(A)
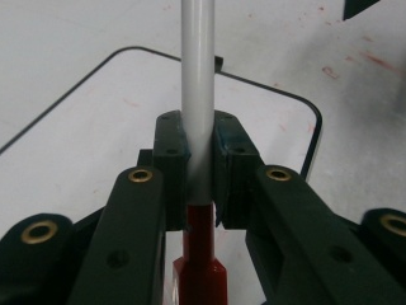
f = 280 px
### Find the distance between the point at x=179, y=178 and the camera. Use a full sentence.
As far as I can tell, the point at x=179, y=178 is 7.9 cm from the camera.

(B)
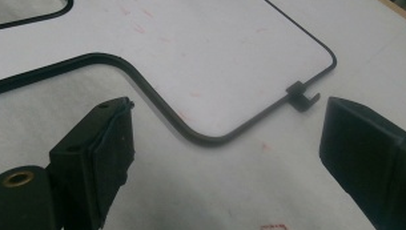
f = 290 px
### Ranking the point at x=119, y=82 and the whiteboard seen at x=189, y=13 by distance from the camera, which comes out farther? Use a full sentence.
Of the pair the point at x=119, y=82 and the whiteboard seen at x=189, y=13, the one farther out is the whiteboard seen at x=189, y=13.

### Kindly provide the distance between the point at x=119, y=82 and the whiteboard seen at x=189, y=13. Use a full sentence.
Measured in 3D, the distance from the point at x=119, y=82 to the whiteboard seen at x=189, y=13 is 8.6 cm.

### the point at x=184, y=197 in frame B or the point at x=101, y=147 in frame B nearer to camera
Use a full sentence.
Comparing how far the point at x=184, y=197 in frame B and the point at x=101, y=147 in frame B are from the camera, the nearer is the point at x=101, y=147 in frame B.

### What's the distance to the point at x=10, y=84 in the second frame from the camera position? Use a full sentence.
The camera is separated from the point at x=10, y=84 in the second frame by 13.5 cm.

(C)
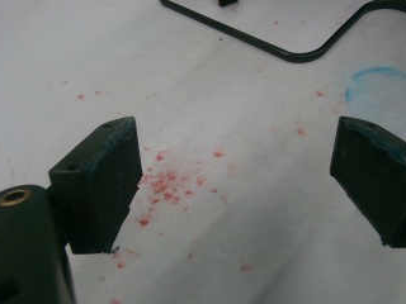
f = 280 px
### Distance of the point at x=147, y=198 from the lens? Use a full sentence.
The picture puts the point at x=147, y=198 at a depth of 14.1 cm.

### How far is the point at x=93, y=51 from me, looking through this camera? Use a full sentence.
From where the picture was taken, the point at x=93, y=51 is about 21.8 cm away.

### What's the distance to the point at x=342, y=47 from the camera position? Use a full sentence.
Looking through the camera, the point at x=342, y=47 is about 16.9 cm away.

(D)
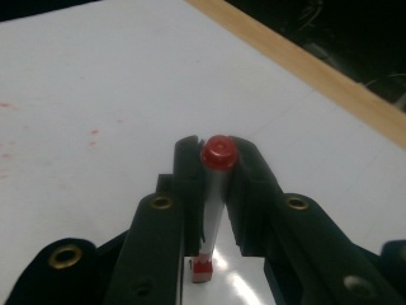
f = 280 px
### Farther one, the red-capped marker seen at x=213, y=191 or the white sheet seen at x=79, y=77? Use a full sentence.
Of the pair the red-capped marker seen at x=213, y=191 and the white sheet seen at x=79, y=77, the one farther out is the white sheet.

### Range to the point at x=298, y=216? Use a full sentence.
From the lens, the point at x=298, y=216 is about 6.9 cm away.

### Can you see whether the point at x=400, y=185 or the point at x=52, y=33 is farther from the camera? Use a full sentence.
Ranking the point at x=400, y=185 and the point at x=52, y=33 by depth, the farther comes out as the point at x=52, y=33.

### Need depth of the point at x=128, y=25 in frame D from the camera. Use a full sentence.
The z-distance from the camera to the point at x=128, y=25 in frame D is 32.8 cm.

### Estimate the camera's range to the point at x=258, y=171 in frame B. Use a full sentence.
Relative to the camera, the point at x=258, y=171 in frame B sits at a depth of 15.0 cm.

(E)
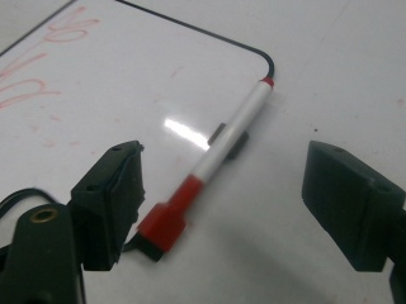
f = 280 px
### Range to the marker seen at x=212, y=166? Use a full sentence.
As far as I can tell, the marker seen at x=212, y=166 is 15.1 cm from the camera.

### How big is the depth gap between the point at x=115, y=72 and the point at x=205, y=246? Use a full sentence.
The distance from the camera to the point at x=115, y=72 exceeds that to the point at x=205, y=246 by 6.1 cm.

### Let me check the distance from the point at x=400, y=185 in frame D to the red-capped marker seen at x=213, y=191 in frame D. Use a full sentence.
The point at x=400, y=185 in frame D and the red-capped marker seen at x=213, y=191 in frame D are 23.3 cm apart.

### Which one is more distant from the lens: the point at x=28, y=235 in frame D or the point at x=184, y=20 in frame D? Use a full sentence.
Measured from the camera, the farther of the point at x=28, y=235 in frame D and the point at x=184, y=20 in frame D is the point at x=184, y=20 in frame D.

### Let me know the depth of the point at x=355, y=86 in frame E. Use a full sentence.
In camera coordinates, the point at x=355, y=86 in frame E has a depth of 17.4 cm.

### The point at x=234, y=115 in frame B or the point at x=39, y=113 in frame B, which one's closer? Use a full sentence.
The nearer to the camera, of the point at x=39, y=113 in frame B and the point at x=234, y=115 in frame B, is the point at x=39, y=113 in frame B.

